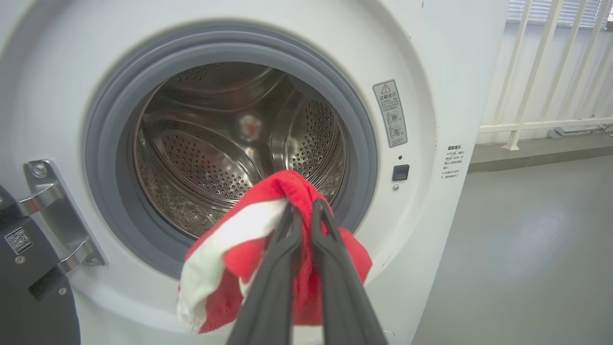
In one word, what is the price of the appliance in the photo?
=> Unknown
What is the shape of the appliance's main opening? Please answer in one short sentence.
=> The opening is round.
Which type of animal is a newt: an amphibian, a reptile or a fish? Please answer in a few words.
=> An amphibian
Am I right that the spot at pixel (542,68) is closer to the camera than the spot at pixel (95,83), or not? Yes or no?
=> no
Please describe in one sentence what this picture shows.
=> A gripper holds a red and white cloth in front of the open drum of a white front-loading washing machine.
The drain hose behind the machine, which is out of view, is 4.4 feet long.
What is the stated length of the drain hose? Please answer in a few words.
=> 4.4 feet
